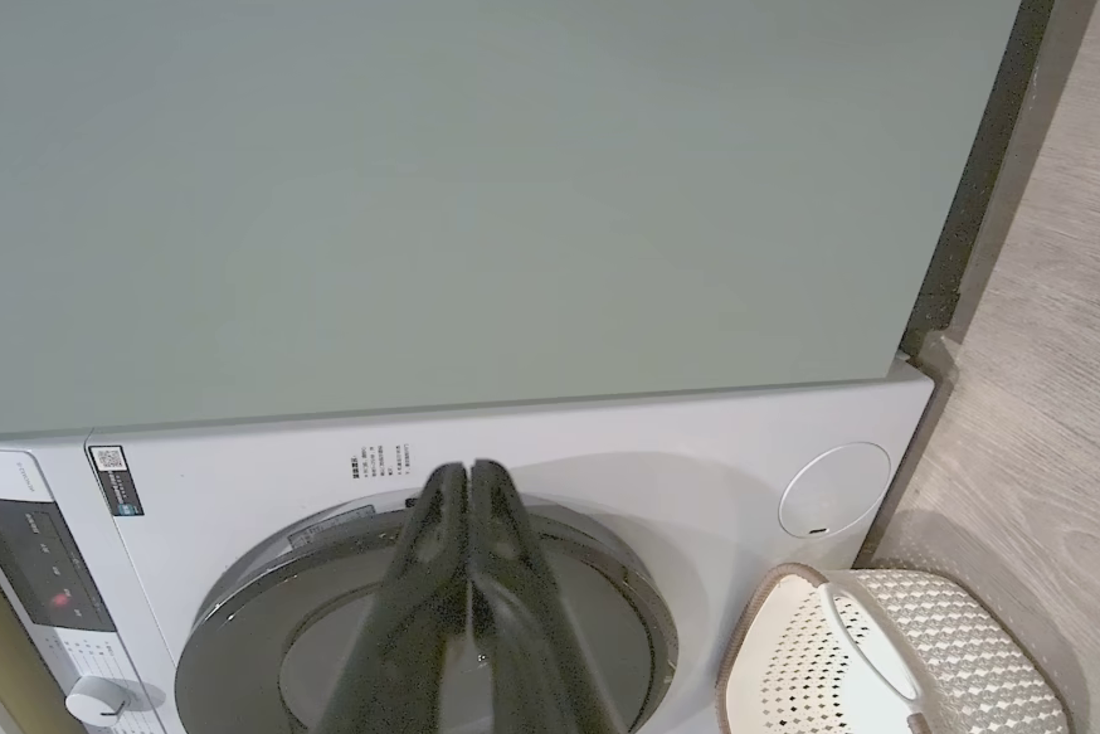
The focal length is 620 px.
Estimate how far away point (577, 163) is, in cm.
38.6
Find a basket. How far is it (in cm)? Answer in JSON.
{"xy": [981, 693], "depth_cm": 43.4}
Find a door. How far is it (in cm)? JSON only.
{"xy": [263, 618], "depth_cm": 51.5}
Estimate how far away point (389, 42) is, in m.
0.340
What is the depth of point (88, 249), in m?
0.369
